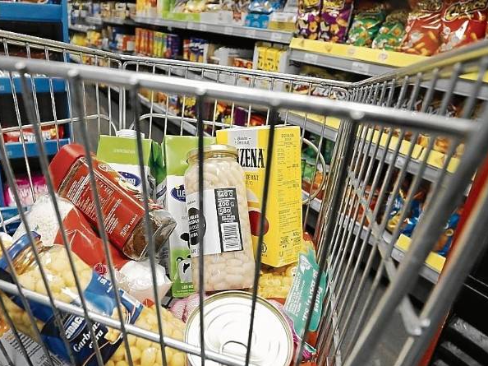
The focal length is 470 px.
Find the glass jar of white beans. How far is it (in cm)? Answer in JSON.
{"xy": [218, 220], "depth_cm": 52.8}
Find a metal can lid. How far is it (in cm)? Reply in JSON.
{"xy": [236, 337], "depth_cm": 42.4}
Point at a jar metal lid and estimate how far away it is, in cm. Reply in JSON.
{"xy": [213, 151], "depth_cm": 56.3}
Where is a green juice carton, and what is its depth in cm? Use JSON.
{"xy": [177, 210], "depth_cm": 58.0}
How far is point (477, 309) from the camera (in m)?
0.732
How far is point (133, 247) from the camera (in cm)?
54.6
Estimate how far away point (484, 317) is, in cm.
72.4
